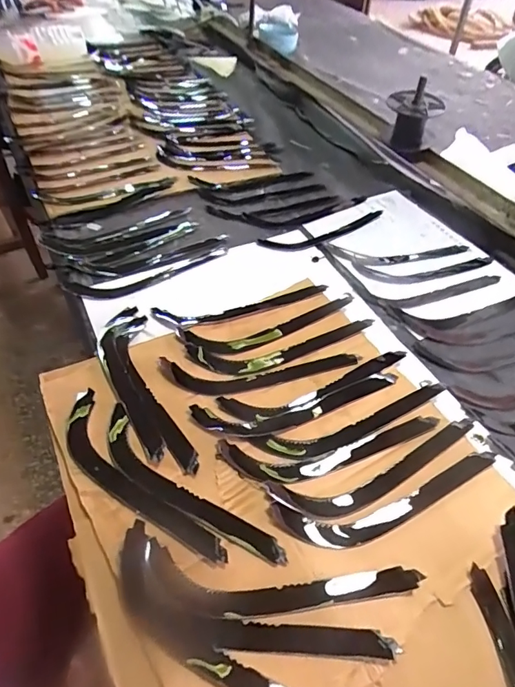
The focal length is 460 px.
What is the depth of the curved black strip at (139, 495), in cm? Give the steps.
Endpoints: (80, 393), (224, 563)
Real span ≈ 19.2 cm
Apparent span = sqrt((224 - 80)^2 + (563 - 393)^2) = 223 px
Depth = focal length * real span / apparent span = 460 * 19.2 / 223 = 39.6 cm
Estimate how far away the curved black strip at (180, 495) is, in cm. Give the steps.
Endpoints: (111, 416), (283, 564)
Real span ≈ 19.9 cm
Apparent span = sqrt((283 - 111)^2 + (564 - 416)^2) = 227 px
Depth = focal length * real span / apparent span = 460 * 19.9 / 227 = 40.3 cm
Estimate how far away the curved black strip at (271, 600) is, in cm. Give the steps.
Endpoints: (125, 537), (418, 587)
Real span ≈ 22.9 cm
Apparent span = sqrt((418 - 125)^2 + (587 - 537)^2) = 297 px
Depth = focal length * real span / apparent span = 460 * 22.9 / 297 = 35.5 cm
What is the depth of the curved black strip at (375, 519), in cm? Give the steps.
Endpoints: (269, 512), (494, 460)
Real span ≈ 20.1 cm
Apparent span = sqrt((494 - 269)^2 + (512 - 460)^2) = 231 px
Depth = focal length * real span / apparent span = 460 * 20.1 / 231 = 40.0 cm
